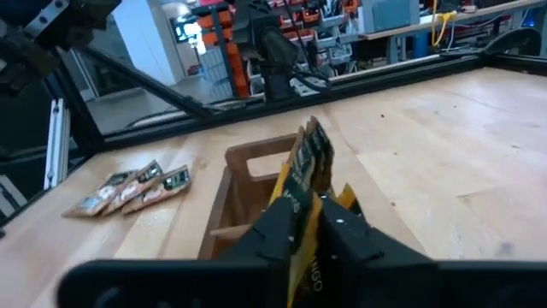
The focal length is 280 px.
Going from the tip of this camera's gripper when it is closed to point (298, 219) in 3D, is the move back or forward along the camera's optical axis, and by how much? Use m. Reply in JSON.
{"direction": "back", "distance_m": 0.018}

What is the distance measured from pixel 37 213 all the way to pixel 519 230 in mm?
479

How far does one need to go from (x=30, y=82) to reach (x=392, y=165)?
35.5 centimetres

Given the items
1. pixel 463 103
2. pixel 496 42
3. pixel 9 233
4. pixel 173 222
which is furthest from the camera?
pixel 496 42

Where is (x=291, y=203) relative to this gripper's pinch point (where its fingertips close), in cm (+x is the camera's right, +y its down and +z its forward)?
(-0.5, -0.2, -1.5)

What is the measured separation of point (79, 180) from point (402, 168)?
0.44m

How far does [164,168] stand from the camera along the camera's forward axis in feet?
1.25

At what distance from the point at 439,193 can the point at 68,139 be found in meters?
0.53

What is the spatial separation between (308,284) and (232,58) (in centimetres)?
235.6

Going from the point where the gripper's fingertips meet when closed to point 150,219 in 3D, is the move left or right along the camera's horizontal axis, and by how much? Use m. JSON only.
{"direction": "left", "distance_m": 0.134}

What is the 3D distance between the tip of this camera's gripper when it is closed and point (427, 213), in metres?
0.14

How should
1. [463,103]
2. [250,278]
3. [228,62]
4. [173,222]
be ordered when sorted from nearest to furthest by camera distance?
1. [250,278]
2. [173,222]
3. [463,103]
4. [228,62]

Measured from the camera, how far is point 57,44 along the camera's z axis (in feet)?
0.89

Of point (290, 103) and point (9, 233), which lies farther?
point (290, 103)

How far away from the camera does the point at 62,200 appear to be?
0.36 meters

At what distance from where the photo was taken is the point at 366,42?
6.897 ft

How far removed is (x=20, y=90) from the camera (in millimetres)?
261

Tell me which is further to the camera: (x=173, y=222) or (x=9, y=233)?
(x=9, y=233)

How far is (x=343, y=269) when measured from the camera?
0.228 ft

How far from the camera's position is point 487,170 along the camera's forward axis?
9.06 inches

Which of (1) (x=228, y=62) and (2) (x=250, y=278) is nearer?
(2) (x=250, y=278)

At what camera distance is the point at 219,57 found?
234.1cm

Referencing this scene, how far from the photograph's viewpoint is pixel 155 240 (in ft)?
0.79

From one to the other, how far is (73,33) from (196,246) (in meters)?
0.24

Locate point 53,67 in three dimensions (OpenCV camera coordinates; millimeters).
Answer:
(-211, -84, 262)

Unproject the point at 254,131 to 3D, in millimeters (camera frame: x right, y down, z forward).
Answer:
(-32, -38, 437)

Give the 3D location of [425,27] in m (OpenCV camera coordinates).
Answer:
(1.004, -0.850, 1.832)
